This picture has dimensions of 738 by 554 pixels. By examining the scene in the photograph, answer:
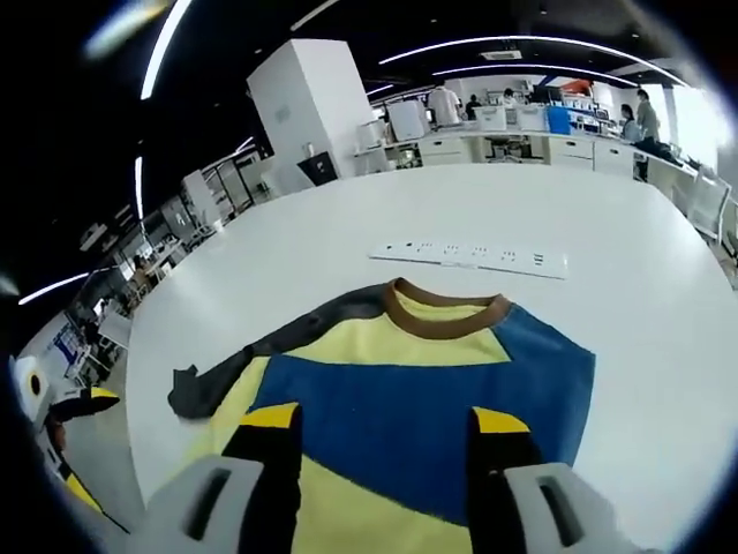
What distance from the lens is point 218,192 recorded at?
4.481 m

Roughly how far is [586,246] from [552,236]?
0.059 metres

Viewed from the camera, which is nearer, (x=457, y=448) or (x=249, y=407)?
(x=457, y=448)

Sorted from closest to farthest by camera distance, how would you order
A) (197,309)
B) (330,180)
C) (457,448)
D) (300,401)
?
(457,448) < (300,401) < (197,309) < (330,180)

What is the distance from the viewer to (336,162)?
2326 mm

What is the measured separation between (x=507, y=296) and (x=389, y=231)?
27.1 centimetres

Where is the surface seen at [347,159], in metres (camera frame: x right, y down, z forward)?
(-0.375, -1.549, 2.418)

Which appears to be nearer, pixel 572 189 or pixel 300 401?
pixel 300 401

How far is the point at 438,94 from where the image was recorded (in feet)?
9.696

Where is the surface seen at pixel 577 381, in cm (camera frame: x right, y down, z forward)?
(16.0, 6.9, 14.2)

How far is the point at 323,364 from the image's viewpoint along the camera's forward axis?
0.792ft

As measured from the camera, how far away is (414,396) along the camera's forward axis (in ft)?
0.619

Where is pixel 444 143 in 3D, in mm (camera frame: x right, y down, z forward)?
(554, -1338, 1768)

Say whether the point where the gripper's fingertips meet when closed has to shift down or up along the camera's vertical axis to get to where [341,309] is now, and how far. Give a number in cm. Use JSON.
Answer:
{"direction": "up", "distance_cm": 4.0}

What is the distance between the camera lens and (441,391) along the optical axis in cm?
18.5

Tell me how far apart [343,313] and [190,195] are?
6.152 m

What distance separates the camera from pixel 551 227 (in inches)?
12.47

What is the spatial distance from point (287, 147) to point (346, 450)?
3218 millimetres

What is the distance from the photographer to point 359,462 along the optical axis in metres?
0.155

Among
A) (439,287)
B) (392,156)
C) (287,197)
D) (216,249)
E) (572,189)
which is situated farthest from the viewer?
(392,156)

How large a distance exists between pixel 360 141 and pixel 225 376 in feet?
8.542

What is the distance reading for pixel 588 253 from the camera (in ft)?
0.813

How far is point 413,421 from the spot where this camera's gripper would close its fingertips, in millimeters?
62

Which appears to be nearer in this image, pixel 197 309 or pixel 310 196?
pixel 197 309

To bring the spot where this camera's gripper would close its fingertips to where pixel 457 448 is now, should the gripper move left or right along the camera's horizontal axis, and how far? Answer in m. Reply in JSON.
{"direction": "right", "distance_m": 0.043}

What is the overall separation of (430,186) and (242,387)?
0.633 meters

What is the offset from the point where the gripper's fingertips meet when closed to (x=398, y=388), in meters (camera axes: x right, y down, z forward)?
(0.004, 0.023, 0.072)
